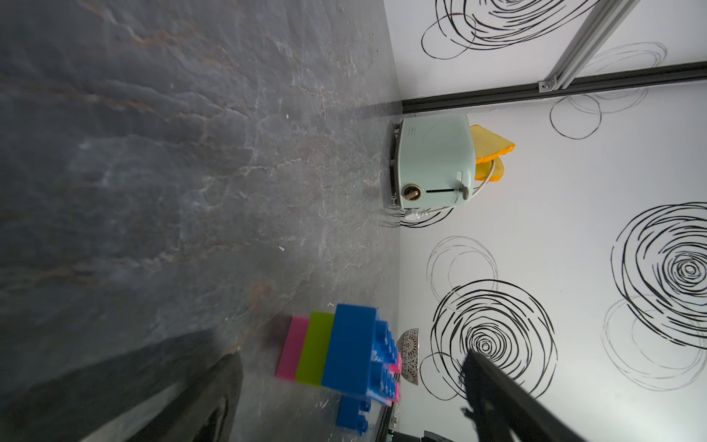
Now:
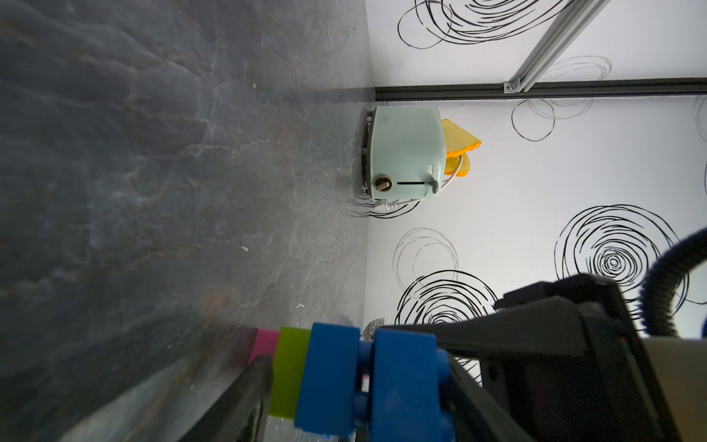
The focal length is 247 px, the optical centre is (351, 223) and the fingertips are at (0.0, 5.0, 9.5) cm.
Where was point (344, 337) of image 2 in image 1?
[364, 317]
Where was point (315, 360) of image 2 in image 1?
[336, 335]
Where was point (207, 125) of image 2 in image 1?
[252, 151]
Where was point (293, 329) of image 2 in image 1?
[320, 313]
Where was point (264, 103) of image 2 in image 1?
[295, 129]
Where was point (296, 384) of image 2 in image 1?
[322, 358]
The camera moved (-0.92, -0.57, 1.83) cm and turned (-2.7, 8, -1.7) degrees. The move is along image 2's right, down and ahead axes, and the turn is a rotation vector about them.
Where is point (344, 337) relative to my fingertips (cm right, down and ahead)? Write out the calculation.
Same point in image 1: (364, 317)
Lens distortion: small
Corrected for the turn = (364, 317) rotated by (2.7, -8, 1.7) degrees = (327, 304)
Shift in y = 304 - 337 = -33 px
Pixels from centre = 304 - 223 = 81 px
Depth = (focal length * move down - pixels from centre * move ahead) / shift = (247 * (-0.57) - 81 * 1.83) / (-33) = (-140.79 - 148.23) / (-33) = -289.02 / (-33) = 8.8 cm
Right of the camera ≈ -0.2 cm
Down from the camera ≈ 3.8 cm
Offset = (right, down, depth) - fingertips = (-0.2, 3.8, 8.8) - (0.0, 5.0, 9.5) = (-0.2, -1.2, -0.7) cm
If I closed now, would that point be between the fingertips? maybe
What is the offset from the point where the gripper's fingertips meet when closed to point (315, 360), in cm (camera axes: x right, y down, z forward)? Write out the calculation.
Same point in image 1: (336, 335)
Lens distortion: small
Corrected for the turn = (336, 335) rotated by (2.7, -8, 1.7) degrees = (298, 322)
Shift in y = 322 - 360 = -38 px
Pixels from centre = 322 - 223 = 99 px
Depth = (focal length * move down - pixels from centre * move ahead) / shift = (247 * (-0.57) - 99 * 1.83) / (-38) = (-140.79 - 181.17) / (-38) = -321.96 / (-38) = 8.5 cm
Right of the camera ≈ -1.2 cm
Down from the camera ≈ 4.4 cm
Offset = (right, down, depth) - fingertips = (-1.2, 4.4, 8.5) - (0.0, 5.0, 9.5) = (-1.2, -0.6, -1.0) cm
If I closed now, would that point be between the fingertips? maybe
